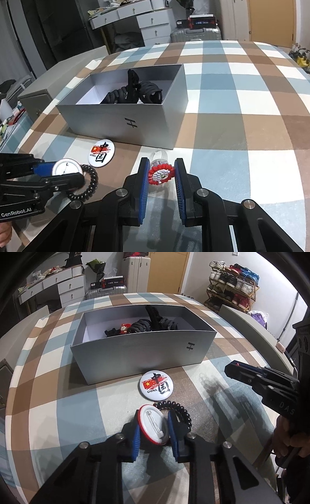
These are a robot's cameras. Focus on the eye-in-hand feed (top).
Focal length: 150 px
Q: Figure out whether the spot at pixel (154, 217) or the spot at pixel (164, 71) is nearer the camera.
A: Of the spot at pixel (164, 71) and the spot at pixel (154, 217), the camera is closer to the spot at pixel (154, 217).
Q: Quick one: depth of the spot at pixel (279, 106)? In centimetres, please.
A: The camera is separated from the spot at pixel (279, 106) by 17.8 centimetres.
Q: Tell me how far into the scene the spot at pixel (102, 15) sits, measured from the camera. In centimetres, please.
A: The range from the camera to the spot at pixel (102, 15) is 138.6 centimetres.
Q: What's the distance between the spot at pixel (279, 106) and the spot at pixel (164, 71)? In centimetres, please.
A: The distance separating the spot at pixel (279, 106) and the spot at pixel (164, 71) is roughly 18.6 centimetres.
